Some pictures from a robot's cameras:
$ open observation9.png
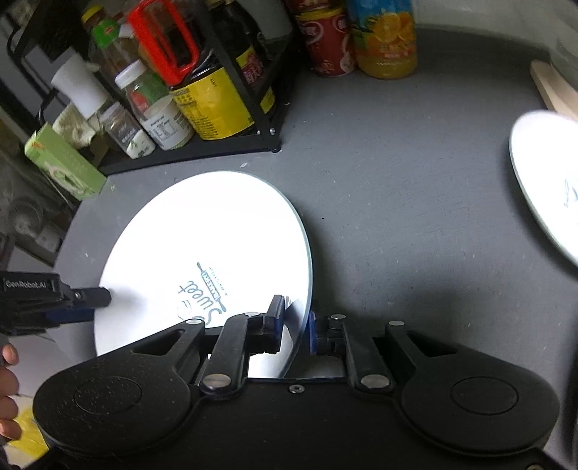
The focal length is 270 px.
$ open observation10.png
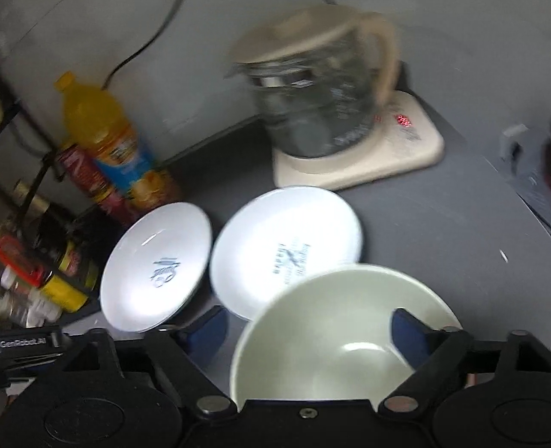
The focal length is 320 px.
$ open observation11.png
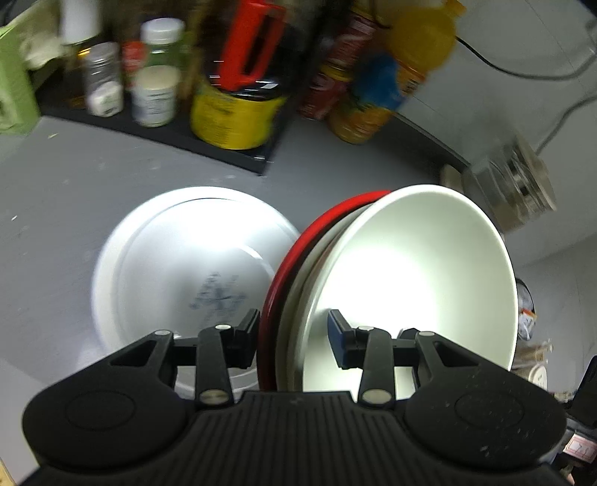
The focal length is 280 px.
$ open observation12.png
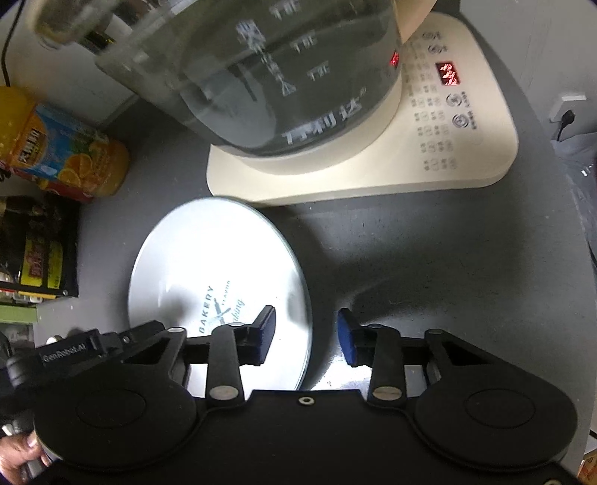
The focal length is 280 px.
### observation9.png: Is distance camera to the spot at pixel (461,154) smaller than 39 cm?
Yes

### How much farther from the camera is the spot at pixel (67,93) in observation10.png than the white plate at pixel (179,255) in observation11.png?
9.6 cm

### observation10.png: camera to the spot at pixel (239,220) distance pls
39.7 cm

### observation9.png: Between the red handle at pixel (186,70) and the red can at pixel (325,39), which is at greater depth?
The red can

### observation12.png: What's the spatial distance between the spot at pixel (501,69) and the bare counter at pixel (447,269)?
18.8 cm

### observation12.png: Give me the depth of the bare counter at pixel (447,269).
16.6 cm

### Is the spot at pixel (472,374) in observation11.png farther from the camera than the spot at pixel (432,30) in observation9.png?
No

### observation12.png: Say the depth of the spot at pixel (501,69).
16.1 cm

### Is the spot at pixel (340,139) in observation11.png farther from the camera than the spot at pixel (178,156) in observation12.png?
Yes

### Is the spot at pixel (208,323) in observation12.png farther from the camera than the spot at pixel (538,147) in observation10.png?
No

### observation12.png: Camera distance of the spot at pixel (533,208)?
14.8 cm

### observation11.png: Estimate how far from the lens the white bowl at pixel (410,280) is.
18.1 cm

